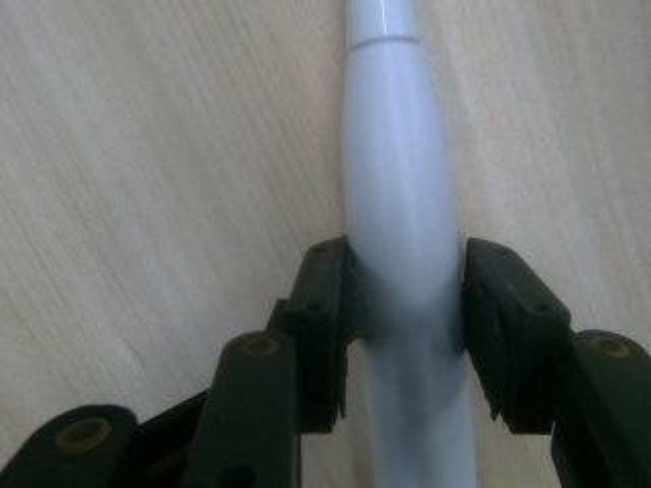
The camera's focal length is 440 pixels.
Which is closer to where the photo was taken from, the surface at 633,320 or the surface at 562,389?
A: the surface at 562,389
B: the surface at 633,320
A
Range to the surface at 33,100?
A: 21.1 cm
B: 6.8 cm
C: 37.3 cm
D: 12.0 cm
D
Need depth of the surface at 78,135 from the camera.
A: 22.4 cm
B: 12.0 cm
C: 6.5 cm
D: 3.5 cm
B
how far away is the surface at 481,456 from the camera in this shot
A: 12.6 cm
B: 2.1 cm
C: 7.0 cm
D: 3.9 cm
A
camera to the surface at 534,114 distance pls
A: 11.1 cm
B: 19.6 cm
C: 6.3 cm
A
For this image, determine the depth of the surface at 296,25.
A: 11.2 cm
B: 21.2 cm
A
